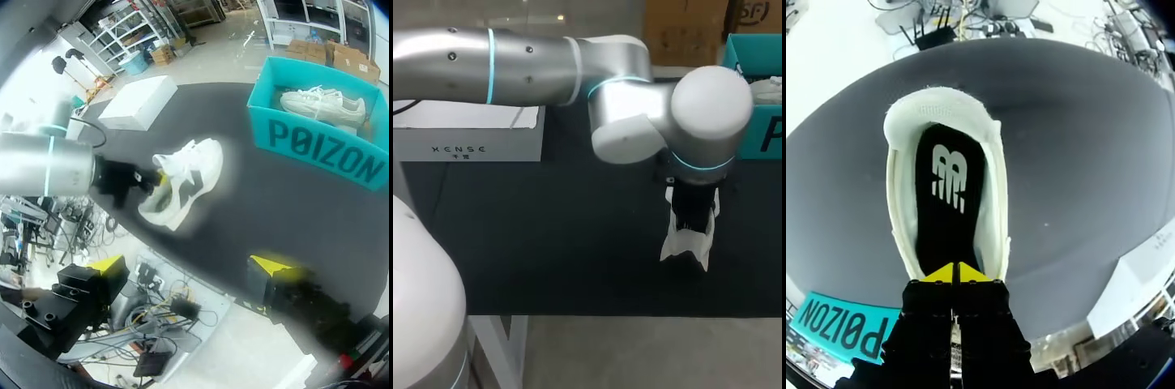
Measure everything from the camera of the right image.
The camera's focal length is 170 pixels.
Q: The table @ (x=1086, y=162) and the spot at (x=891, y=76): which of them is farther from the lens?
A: I think the table @ (x=1086, y=162).
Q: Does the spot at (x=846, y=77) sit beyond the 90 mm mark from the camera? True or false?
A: true
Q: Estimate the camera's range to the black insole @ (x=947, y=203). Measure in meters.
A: 0.144 m, roughly.
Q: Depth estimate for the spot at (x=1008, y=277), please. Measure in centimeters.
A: Depth: 24.6 cm.
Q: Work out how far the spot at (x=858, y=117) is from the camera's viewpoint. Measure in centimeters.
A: Roughly 14.5 cm.
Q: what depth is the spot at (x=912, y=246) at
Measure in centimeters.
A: Its depth is about 11.5 cm.
